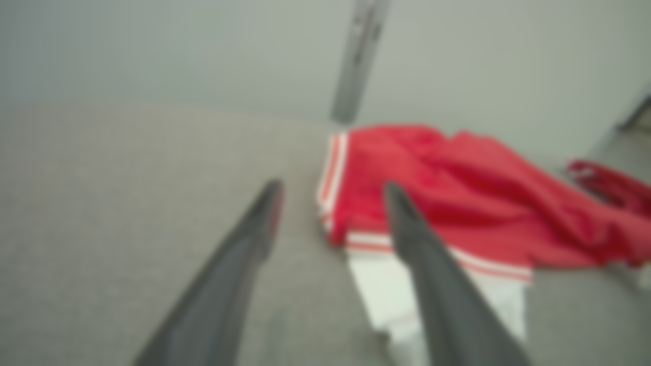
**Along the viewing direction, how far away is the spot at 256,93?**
about 64.2 cm

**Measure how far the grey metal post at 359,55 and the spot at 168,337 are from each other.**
about 67.1 cm

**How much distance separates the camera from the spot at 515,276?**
about 19.1 cm

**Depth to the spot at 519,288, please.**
about 18.5 cm

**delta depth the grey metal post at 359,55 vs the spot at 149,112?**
about 30.3 cm

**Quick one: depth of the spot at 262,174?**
about 24.7 cm

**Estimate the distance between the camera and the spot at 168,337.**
about 5.1 cm

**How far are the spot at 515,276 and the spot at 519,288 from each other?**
about 1.0 cm

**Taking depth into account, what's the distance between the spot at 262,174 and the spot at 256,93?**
about 46.1 cm

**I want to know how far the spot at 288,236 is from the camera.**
about 19.4 cm

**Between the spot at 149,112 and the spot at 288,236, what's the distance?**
about 26.8 cm

